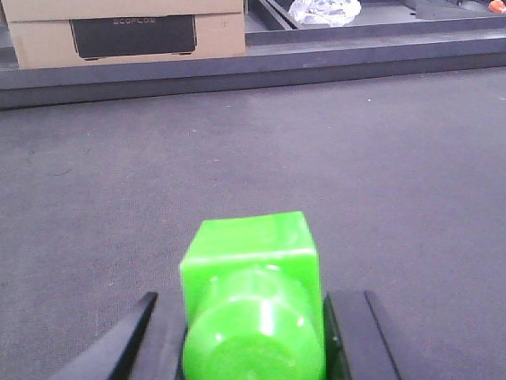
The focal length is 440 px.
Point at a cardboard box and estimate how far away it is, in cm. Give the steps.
Pixel: (55, 33)
Edge pixels: (11, 34), (244, 34)
Span in pixels = 244 − 11 = 233 px
Actual span ≈ 46.3 cm
Depth = focal length × actual span ÷ span in pixels = 440 × 46.3 ÷ 233 = 87.4 cm
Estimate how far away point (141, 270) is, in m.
0.566
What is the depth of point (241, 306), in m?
0.093
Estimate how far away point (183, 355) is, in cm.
9.4
